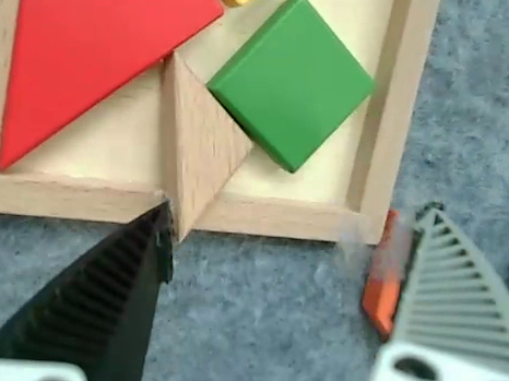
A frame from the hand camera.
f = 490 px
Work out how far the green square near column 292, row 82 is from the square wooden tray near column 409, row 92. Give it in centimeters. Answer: 3.9cm
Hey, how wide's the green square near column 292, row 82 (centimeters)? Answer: 3.6cm
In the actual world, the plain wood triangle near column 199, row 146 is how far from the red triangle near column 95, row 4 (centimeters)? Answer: 4.4cm
